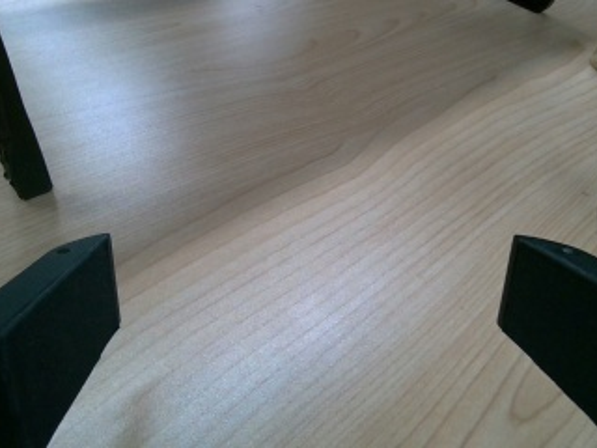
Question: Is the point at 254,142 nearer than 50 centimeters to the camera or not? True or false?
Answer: true

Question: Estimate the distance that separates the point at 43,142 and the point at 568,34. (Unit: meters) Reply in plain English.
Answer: distance from the point at 43,142 to the point at 568,34 is roughly 0.419 meters

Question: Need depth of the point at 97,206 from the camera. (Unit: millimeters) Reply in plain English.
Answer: The point at 97,206 appears at a camera distance of 167 millimeters.

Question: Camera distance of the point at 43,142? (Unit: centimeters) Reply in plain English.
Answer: The point at 43,142 is at a depth of 18.3 centimeters.

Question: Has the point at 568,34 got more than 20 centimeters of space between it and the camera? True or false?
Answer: true

